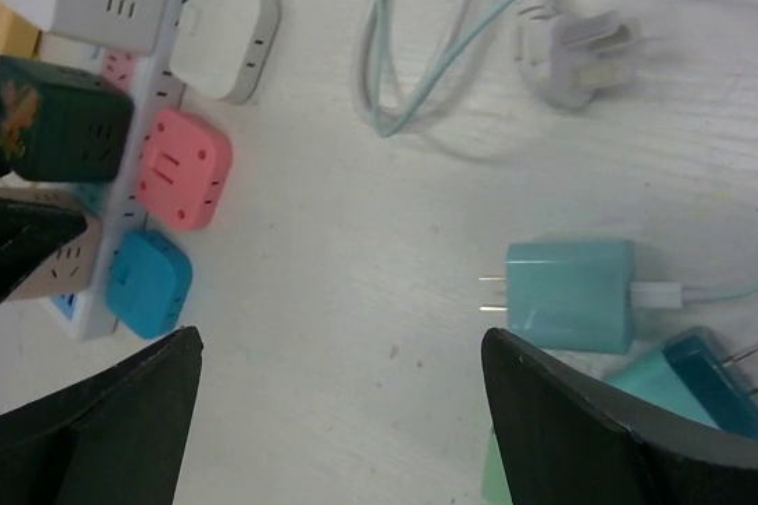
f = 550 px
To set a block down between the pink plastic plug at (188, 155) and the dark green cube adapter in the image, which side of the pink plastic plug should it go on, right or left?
Left
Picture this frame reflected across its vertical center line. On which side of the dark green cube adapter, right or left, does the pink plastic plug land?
Left
